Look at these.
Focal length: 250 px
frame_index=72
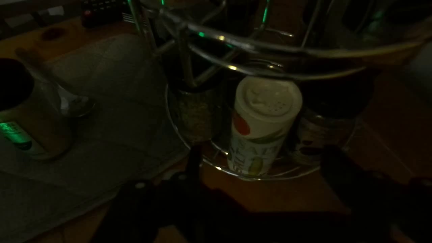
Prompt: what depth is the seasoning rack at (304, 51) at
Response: 8.9 cm

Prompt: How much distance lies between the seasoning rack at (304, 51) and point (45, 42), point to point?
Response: 36.2 cm

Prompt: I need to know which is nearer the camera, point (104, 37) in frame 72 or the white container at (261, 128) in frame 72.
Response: the white container at (261, 128) in frame 72

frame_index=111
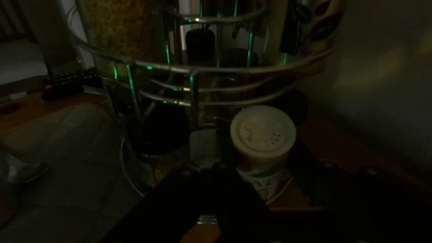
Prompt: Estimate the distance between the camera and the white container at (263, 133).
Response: 15.0 cm

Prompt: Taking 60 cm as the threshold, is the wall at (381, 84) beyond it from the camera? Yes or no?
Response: no

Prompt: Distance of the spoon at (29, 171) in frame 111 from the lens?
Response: 24.1 cm

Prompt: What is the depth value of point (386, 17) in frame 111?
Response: 26.8 cm

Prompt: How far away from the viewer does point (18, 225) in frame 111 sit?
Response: 21.4 cm

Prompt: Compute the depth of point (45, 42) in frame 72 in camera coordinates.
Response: 32.9 cm

